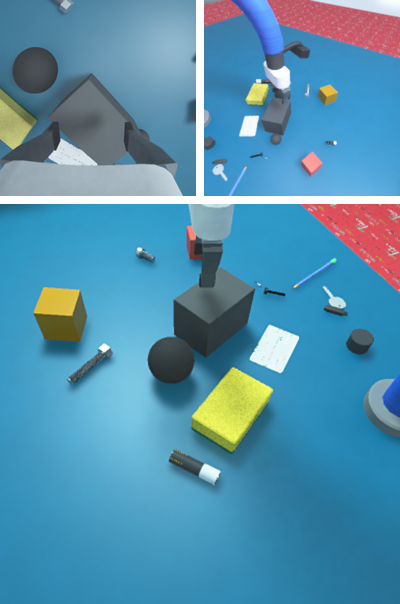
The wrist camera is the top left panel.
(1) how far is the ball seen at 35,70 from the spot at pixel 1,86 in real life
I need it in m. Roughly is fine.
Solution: It's about 0.12 m.
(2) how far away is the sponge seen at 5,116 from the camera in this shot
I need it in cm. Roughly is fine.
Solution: The depth is 24 cm.
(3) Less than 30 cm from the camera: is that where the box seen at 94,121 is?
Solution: Yes
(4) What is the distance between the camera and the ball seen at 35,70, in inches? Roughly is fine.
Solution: 8 in.
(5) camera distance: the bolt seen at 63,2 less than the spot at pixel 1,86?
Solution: Yes
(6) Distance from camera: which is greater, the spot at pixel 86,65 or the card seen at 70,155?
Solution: I think the card seen at 70,155.
